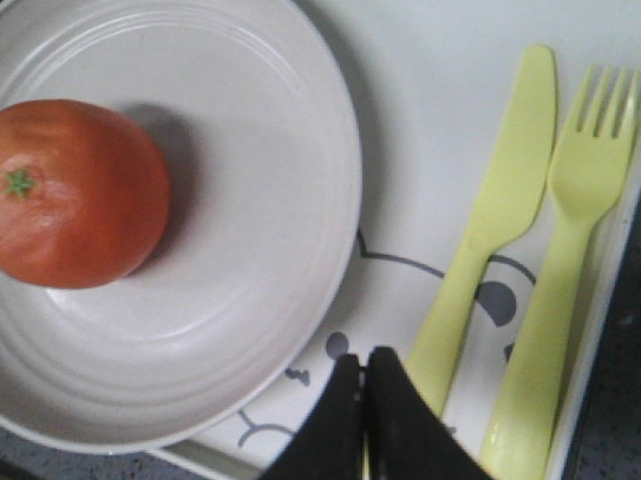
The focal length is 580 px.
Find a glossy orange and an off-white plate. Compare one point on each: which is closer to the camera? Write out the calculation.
Glossy orange: at (78, 178), depth ≈ 19.2 cm
Off-white plate: at (128, 365), depth ≈ 24.0 cm
Compare the depths: 19.2 < 24.0
Closer to the camera: glossy orange
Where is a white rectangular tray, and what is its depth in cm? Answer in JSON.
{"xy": [427, 43], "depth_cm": 23.2}
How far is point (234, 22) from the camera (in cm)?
25.2
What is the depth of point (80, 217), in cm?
19.3
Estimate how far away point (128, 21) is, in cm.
26.4
